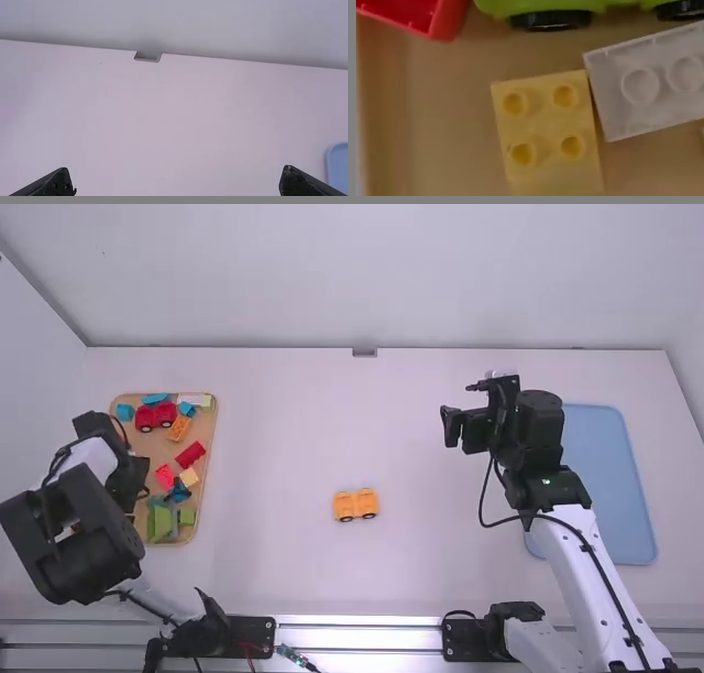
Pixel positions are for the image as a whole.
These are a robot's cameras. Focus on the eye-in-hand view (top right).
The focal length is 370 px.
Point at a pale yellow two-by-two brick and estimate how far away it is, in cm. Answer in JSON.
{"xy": [548, 133], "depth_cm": 12.0}
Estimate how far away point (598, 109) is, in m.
0.128
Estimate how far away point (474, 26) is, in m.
0.139
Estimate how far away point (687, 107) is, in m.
0.128
